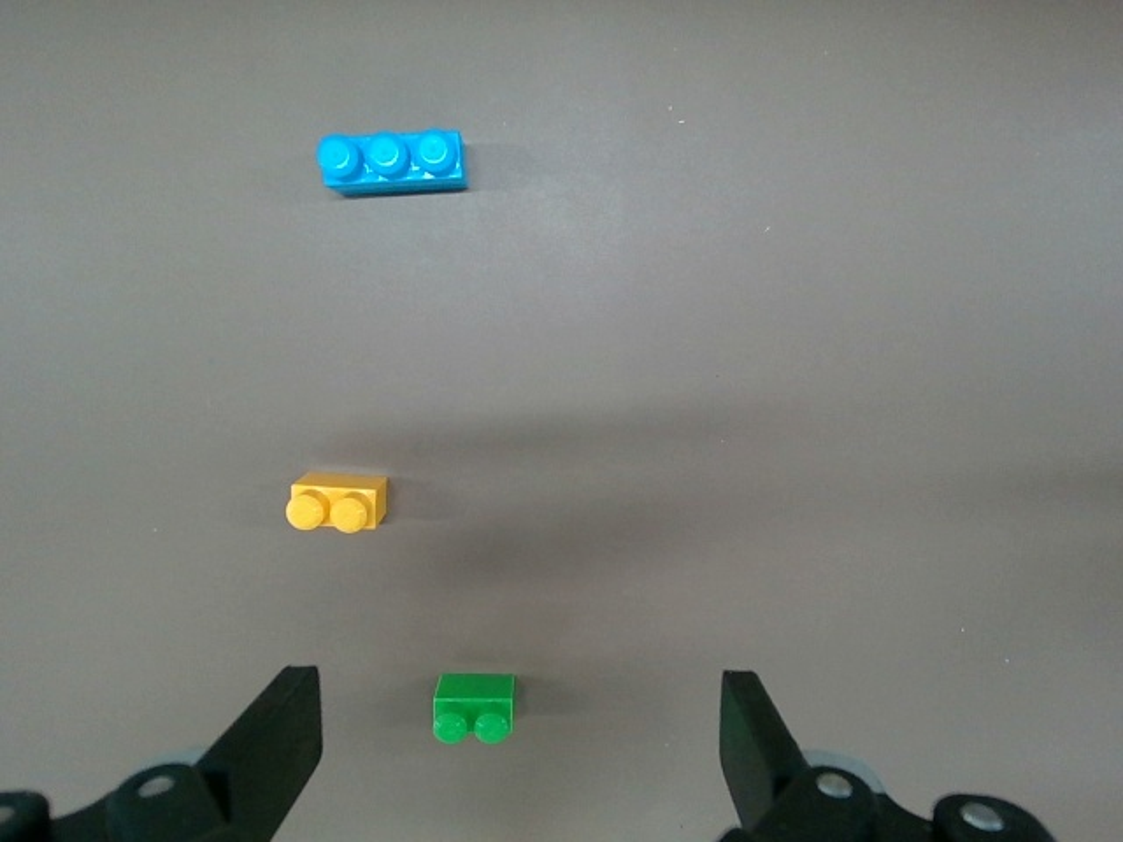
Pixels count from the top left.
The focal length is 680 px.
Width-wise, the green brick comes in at 6.2 cm.
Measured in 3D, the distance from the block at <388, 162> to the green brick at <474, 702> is 40.5 cm.
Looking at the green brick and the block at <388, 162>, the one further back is the green brick.
